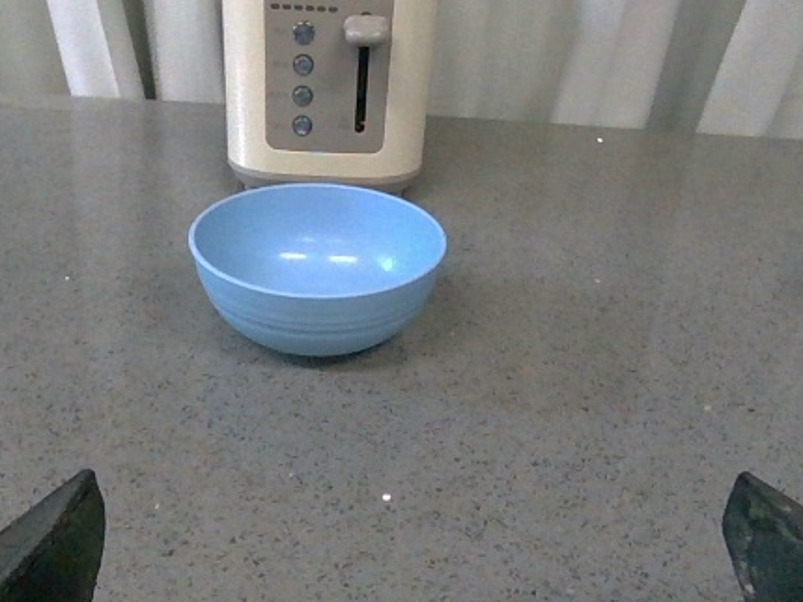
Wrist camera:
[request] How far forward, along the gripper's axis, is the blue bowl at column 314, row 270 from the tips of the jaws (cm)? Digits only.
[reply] 34.0
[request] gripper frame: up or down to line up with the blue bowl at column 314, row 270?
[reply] down
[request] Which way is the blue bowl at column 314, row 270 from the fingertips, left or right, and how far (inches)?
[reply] left: 0.9
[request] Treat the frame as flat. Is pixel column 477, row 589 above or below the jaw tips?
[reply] below
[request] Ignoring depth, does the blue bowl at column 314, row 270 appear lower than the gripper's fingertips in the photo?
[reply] no
